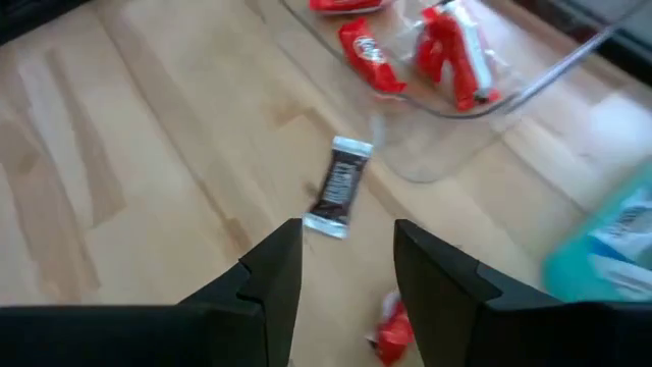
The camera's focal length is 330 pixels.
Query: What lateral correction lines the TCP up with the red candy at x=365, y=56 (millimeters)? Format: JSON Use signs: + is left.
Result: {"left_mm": -23}
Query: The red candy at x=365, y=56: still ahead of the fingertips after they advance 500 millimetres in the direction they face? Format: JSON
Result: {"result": false}
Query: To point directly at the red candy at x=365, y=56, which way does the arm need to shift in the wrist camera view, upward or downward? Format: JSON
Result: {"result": "up"}
